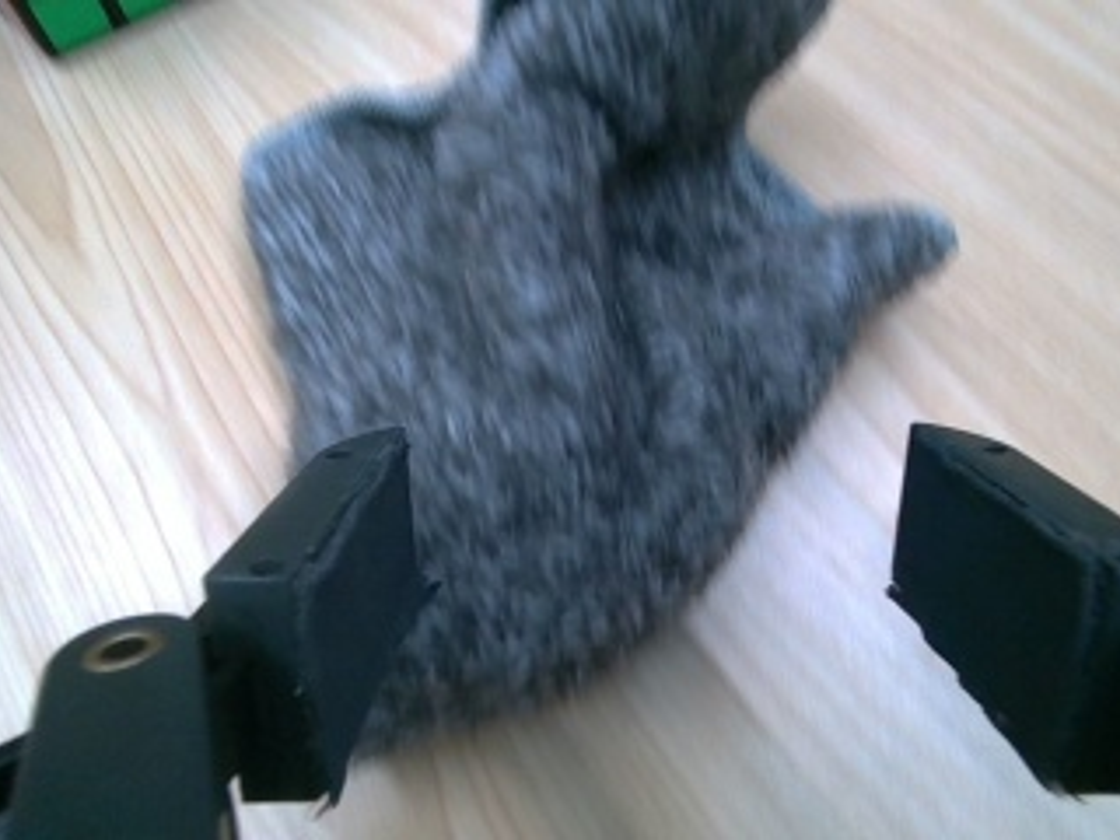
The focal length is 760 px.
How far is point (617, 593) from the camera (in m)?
0.125
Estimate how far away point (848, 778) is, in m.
0.127
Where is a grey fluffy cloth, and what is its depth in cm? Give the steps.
Pixel: (680, 271)
Endpoints: (296, 408), (929, 272)
Size in pixels = sqrt((929 - 296)^2 + (408 - 272)^2) = 647 px
Actual size: about 12.7 cm
Distance = focal length * actual size / size in pixels = 760 * 12.7 / 647 = 14.9 cm
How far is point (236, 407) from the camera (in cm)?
14.9
